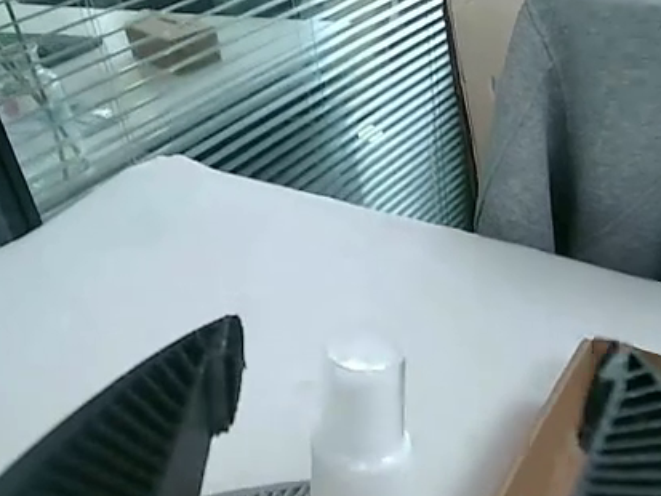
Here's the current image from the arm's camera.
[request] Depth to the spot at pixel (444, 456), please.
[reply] 18.0in.
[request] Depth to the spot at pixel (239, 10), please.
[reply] 40.2in.
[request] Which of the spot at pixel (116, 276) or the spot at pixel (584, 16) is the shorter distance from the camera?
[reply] The spot at pixel (584, 16).
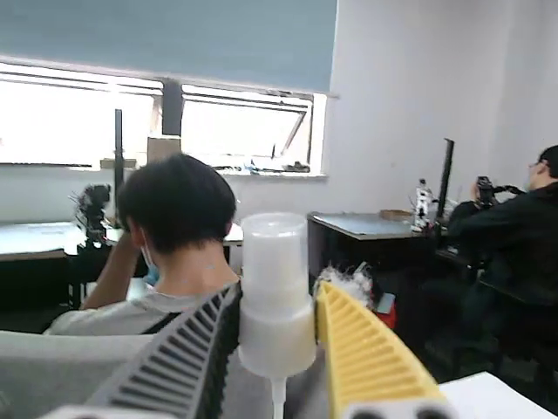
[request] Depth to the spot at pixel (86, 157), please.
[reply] 101.5in.
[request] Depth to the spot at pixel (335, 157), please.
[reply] 122.0in.
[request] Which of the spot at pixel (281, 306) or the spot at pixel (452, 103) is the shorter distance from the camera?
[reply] The spot at pixel (281, 306).
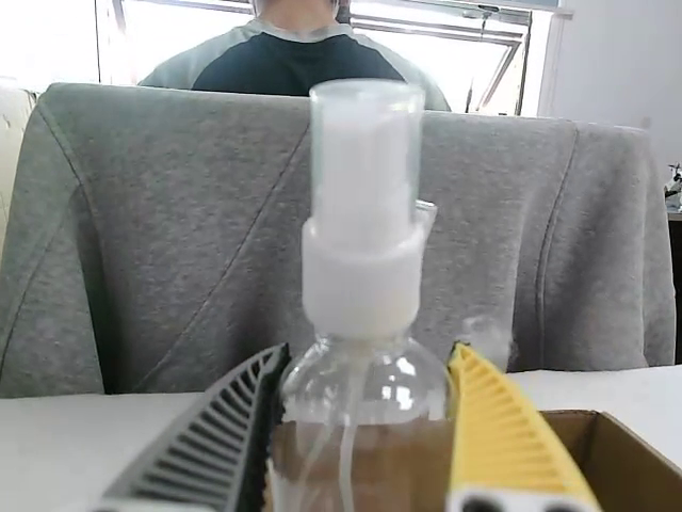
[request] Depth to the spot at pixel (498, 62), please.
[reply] 114.7in.
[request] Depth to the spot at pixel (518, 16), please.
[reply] 112.3in.
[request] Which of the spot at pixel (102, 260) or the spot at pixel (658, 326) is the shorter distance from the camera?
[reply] The spot at pixel (102, 260).
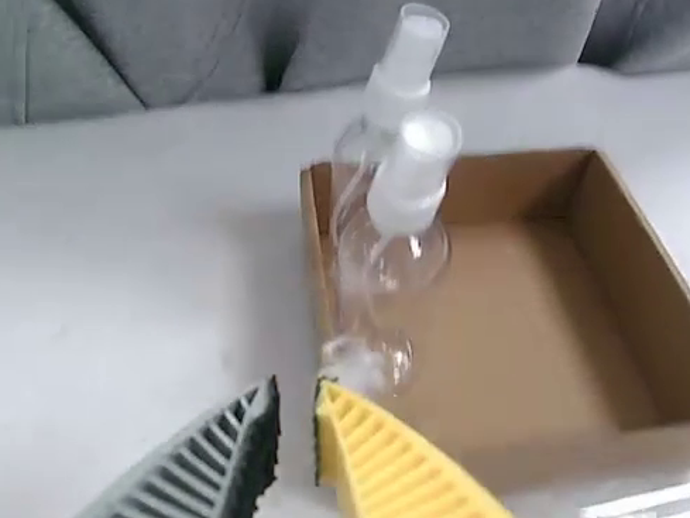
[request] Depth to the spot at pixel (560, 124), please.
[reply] 17.2in.
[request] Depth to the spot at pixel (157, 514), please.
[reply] 3.4in.
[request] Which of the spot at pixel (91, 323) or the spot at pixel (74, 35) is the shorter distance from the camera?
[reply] The spot at pixel (91, 323).
